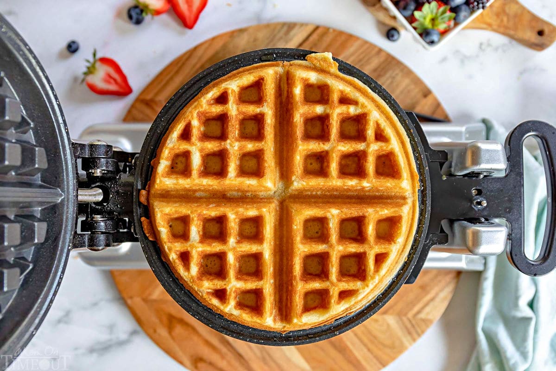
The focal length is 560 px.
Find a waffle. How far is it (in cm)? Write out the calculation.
Position in the image: (285, 195)
Endpoints: (183, 282), (387, 106)
Span in pixels = sqrt((387 - 183)**2 + (282 - 106)**2) = 269 px
Actual span ~ 16.4 cm
Distance = focal length * actual span / span in pixels = 560 * 16.4 / 269 = 34.1 cm
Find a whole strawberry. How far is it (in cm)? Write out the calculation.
Position in the image: (105, 77)
Endpoints: (85, 60), (130, 93)
Span in pixels = sqrt((130 - 85)**2 + (93 - 60)**2) = 56 px
Actual span ~ 4.3 cm
Distance = focal length * actual span / span in pixels = 560 * 4.3 / 56 = 43.0 cm
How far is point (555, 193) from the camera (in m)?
0.353
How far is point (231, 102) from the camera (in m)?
0.336
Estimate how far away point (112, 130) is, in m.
0.411
